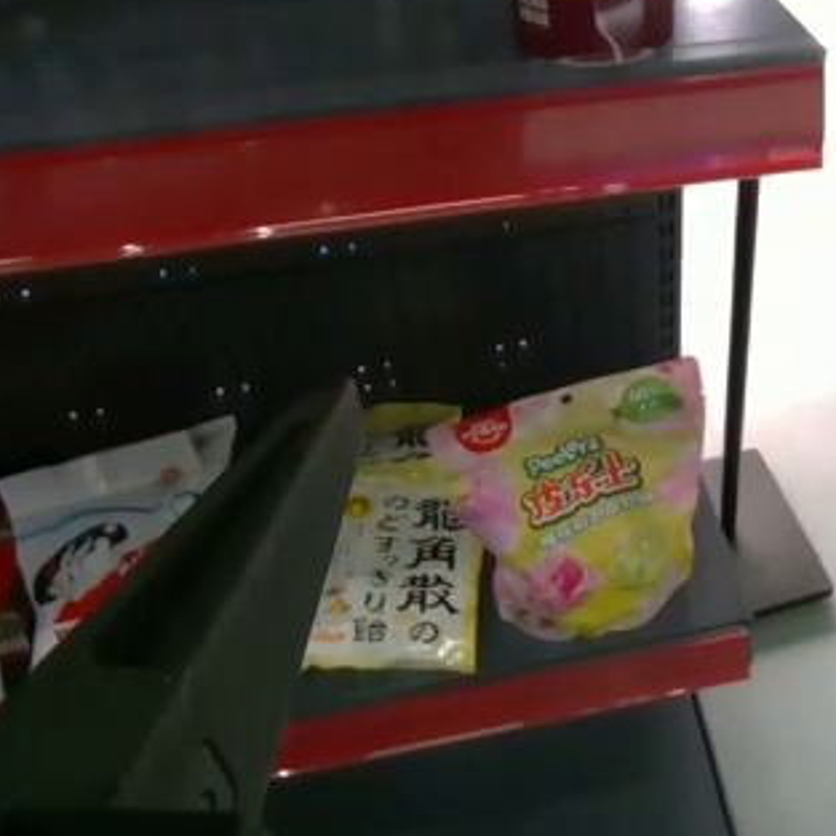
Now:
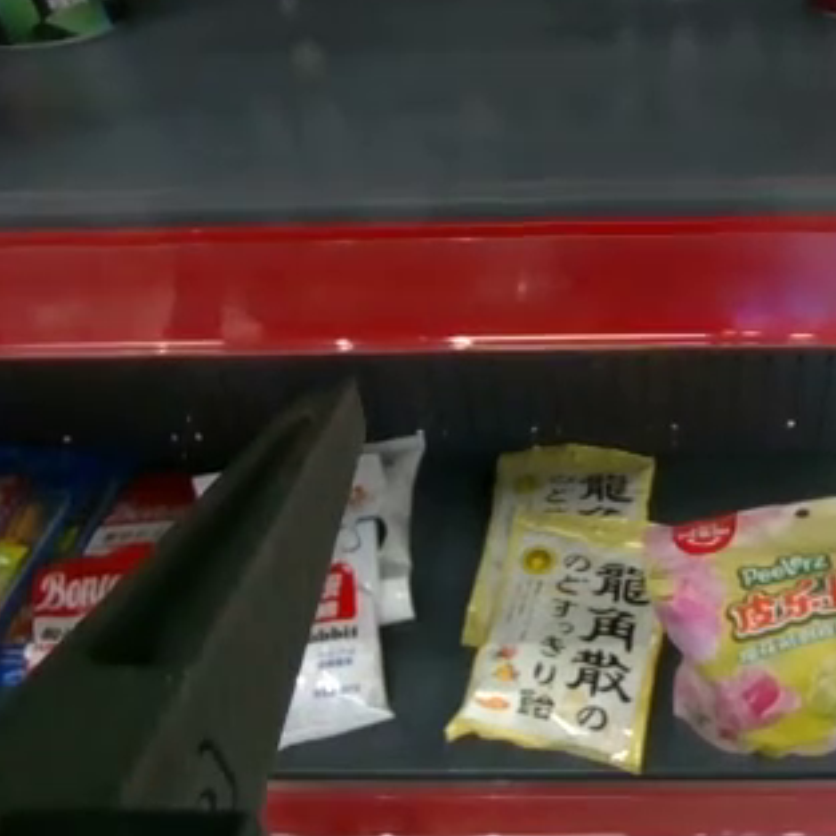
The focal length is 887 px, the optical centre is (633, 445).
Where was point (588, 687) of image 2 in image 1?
[417, 607]
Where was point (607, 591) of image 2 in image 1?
[427, 523]
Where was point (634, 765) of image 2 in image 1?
[468, 666]
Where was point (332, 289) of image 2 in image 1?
[76, 202]
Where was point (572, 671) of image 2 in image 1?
[401, 596]
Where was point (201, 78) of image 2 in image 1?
out of view
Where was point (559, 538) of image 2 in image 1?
[376, 484]
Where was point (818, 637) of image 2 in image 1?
[606, 514]
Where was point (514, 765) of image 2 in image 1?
[357, 687]
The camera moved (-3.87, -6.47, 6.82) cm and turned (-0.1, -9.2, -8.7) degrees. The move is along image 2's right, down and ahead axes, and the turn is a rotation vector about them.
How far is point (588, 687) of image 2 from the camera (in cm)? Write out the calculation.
In image 1: (417, 607)
Lens distortion: small
With the camera's turn undone = (417, 607) rotated by (0.1, 9.2, 8.7) degrees = (542, 578)
Parallax in y = 578 - 687 = -109 px
Pixels from centre = 578 - 445 = 133 px
Depth = (focal length · move down - pixels from centre · move ahead) / parallax = (887 · (-6.47) - 133 · 6.82) / (-109) = (-5738.89 - 907.06) / (-109) = -6645.95 / (-109) = 61.0 cm
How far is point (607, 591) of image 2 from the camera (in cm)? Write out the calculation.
In image 1: (427, 523)
Lens distortion: small
With the camera's turn undone = (427, 523) rotated by (0.1, 9.2, 8.7) degrees = (563, 499)
Parallax in y = 499 - 591 = -92 px
Pixels from centre = 499 - 445 = 54 px
Depth = (focal length · move down - pixels from centre · move ahead) / parallax = (887 · (-6.47) - 54 · 6.82) / (-92) = (-5738.89 - 368.28) / (-92) = -6107.17 / (-92) = 66.4 cm
